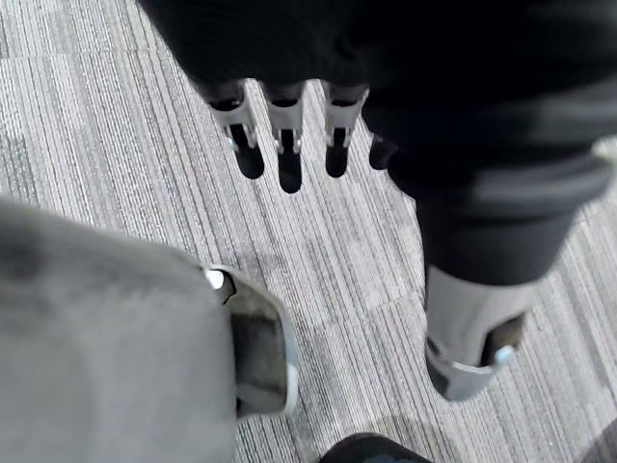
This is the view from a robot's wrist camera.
* **distant one of the point at column 37, row 59, the point at column 598, row 266:** the point at column 598, row 266
* **the point at column 309, row 326 depth estimate:** 15.4 in
* **estimated depth of the point at column 556, row 296:** 22.9 in
* **3D distance between the point at column 322, row 294 and the point at column 556, row 296:** 19.9 in
* **estimated 3D distance, the point at column 297, row 53 to the point at column 598, row 266:** 34.6 in
